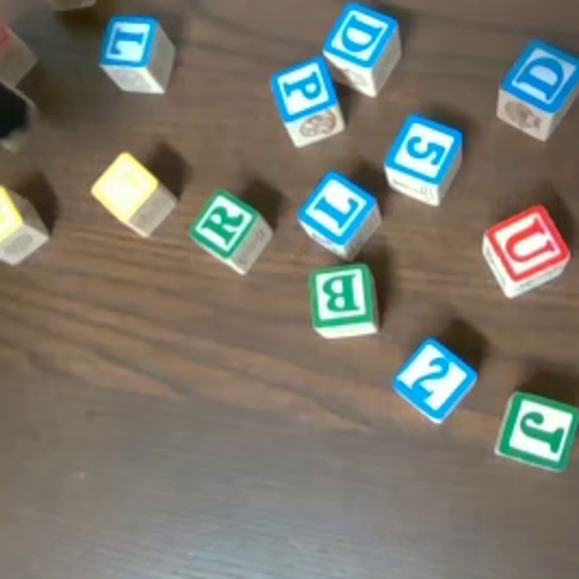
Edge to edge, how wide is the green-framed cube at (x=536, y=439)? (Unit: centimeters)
Approx. 3.2 cm

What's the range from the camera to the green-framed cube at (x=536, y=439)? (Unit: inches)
Approx. 12.6 in

